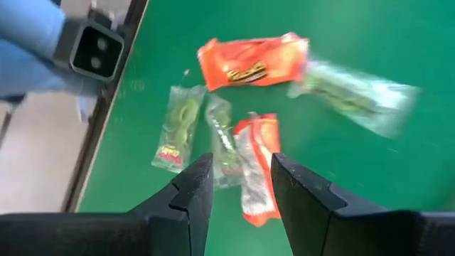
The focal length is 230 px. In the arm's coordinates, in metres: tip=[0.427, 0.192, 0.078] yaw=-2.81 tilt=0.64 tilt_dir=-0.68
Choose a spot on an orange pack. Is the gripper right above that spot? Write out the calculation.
Orange pack: pixel (253, 63)
Spot straight below the gripper: (275, 166)
Offset right in the picture ~ -0.010 m
Offset up in the picture ~ 0.075 m
Picture right, in the arm's axes = (cos(yaw), sin(yaw)) = (cos(-2.81), sin(-2.81)) = (-0.946, -0.326)
Picture up, in the arm's axes = (-sin(yaw), cos(yaw)) = (0.326, -0.946)
Move = offset right * picture right + offset up * picture up = -0.010 * (-0.946, -0.326) + 0.075 * (0.326, -0.946) = (0.034, -0.068) m
Goal = tip + move = (0.427, 0.192) + (0.034, -0.068) = (0.461, 0.124) m
Length of the move = sqrt(0.034**2 + (-0.068)**2) = 0.076 m
Lined up (within 0.02 m)? 0.076 >= 0.02, so no
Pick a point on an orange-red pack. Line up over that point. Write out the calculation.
Orange-red pack: pixel (257, 171)
Spot straight below the gripper: (275, 166)
Offset right in the picture ~ -0.010 m
Offset up in the picture ~ -0.004 m
Picture right, in the arm's axes = (cos(yaw), sin(yaw)) = (cos(-2.81), sin(-2.81)) = (-0.946, -0.326)
Picture up, in the arm's axes = (-sin(yaw), cos(yaw)) = (0.326, -0.946)
Move = offset right * picture right + offset up * picture up = -0.010 * (-0.946, -0.326) + (-0.004) * (0.326, -0.946) = (0.008, 0.007) m
Goal = tip + move = (0.427, 0.192) + (0.008, 0.007) = (0.435, 0.199) m
Length of the move = sqrt(0.008**2 + 0.007**2) = 0.011 m
Lined up to begin with (within 0.02 m)? 0.011 < 0.02, so yes
